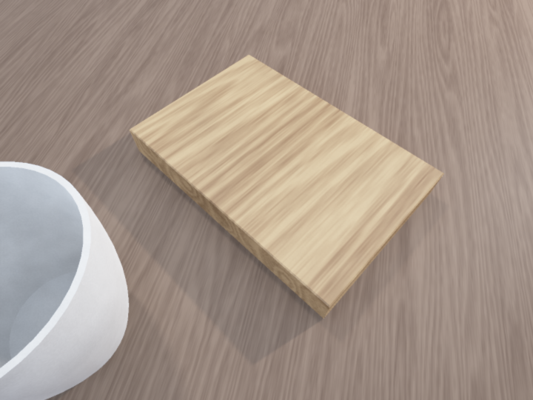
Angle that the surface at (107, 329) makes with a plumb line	9 deg
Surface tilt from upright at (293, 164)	90 deg
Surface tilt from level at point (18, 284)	72 deg
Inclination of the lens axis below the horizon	57 deg
